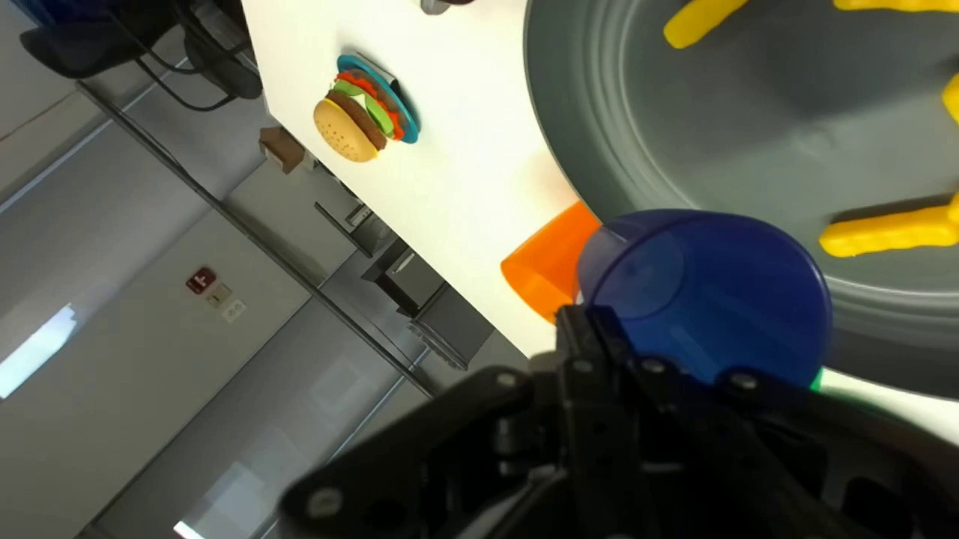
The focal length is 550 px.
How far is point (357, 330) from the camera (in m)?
3.15
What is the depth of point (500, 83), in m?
0.36
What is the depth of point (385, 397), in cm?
320.6
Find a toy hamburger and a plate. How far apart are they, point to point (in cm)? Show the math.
Toy hamburger: pixel (361, 114), depth ≈ 46.5 cm
Plate: pixel (781, 124), depth ≈ 23.3 cm
Difference in the image plane ≈ 23.9 cm
Depth difference = 46.5 − 23.3 = 23.2 cm
Total distance = √(difference in the image plane² + depth difference²) = √(23.9² + 23.2²) = 33.3 cm
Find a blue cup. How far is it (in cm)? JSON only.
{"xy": [710, 285], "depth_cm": 20.3}
